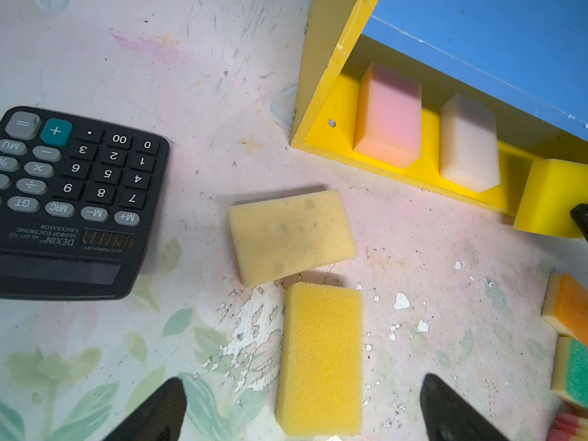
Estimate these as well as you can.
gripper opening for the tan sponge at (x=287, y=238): 2.7 inches.
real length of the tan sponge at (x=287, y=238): 4.6 inches.
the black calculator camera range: 7.5 inches.
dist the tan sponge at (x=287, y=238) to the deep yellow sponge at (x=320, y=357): 4.0 inches.
